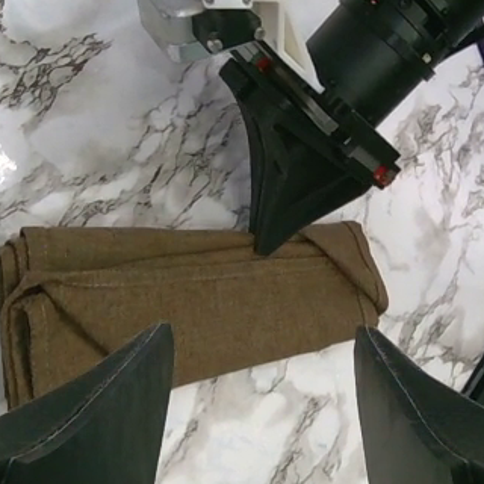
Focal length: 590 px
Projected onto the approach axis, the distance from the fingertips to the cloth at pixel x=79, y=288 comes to 96 millimetres.
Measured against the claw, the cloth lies left.
